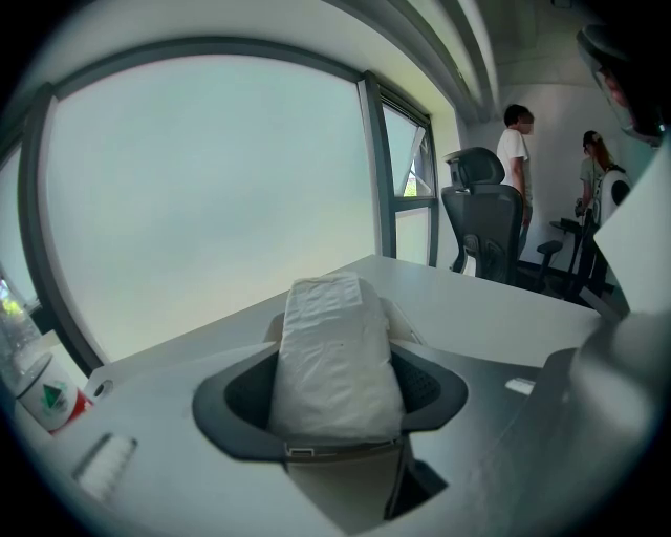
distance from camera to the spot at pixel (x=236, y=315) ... 0.279 m
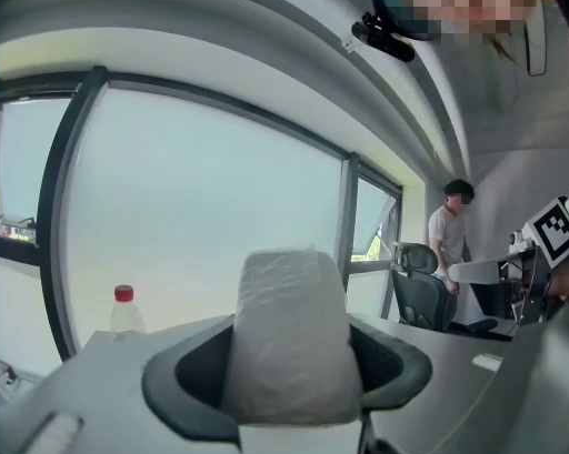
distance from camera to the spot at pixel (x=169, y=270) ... 0.695 m
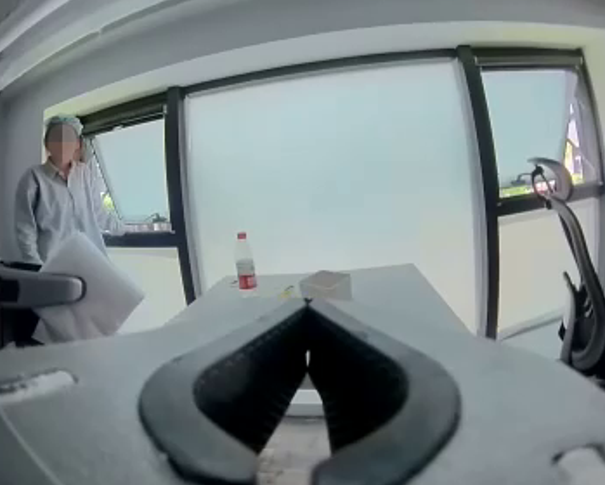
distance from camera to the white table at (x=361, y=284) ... 0.921 m
